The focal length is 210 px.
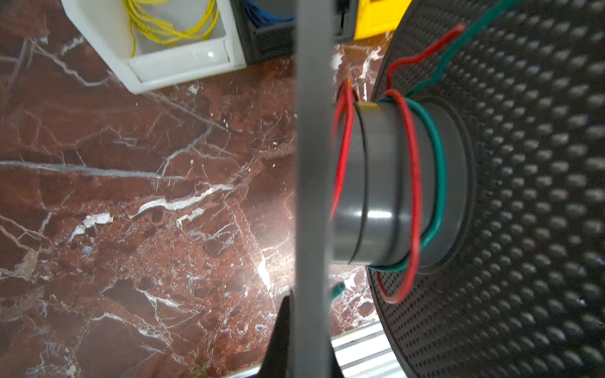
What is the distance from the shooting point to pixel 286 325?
7.4 centimetres

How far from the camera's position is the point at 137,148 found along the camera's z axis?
9.78 inches

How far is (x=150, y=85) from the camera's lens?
21.6 centimetres

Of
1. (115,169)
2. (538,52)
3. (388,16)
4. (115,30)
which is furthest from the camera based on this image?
(115,169)

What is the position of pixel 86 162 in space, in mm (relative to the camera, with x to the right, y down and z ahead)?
(-248, -28, 244)

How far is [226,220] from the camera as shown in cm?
26.8

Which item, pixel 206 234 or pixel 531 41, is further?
pixel 206 234

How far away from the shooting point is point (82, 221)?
0.250m

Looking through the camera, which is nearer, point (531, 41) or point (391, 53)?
point (531, 41)

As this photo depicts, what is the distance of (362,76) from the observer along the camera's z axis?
0.882 feet

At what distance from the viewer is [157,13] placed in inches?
9.05

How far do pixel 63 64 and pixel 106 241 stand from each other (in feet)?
0.623

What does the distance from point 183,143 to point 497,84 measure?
0.906 feet

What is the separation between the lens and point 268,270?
0.281 metres

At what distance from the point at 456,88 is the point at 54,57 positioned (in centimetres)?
37.3

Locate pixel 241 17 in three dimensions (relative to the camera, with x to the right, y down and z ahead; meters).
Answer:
(-0.054, -0.144, 0.192)

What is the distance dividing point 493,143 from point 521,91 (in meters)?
0.015

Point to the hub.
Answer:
(377, 183)
